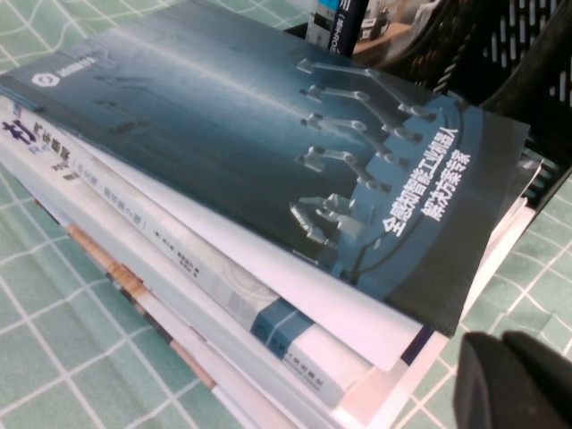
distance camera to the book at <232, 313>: 25 centimetres
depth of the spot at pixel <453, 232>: 30 centimetres
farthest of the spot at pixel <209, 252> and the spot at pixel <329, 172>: The spot at pixel <329, 172>
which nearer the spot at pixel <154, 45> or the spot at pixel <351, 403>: The spot at pixel <351, 403>
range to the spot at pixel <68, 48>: 35 centimetres
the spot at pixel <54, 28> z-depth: 55 centimetres
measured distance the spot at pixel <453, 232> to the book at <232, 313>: 13 centimetres
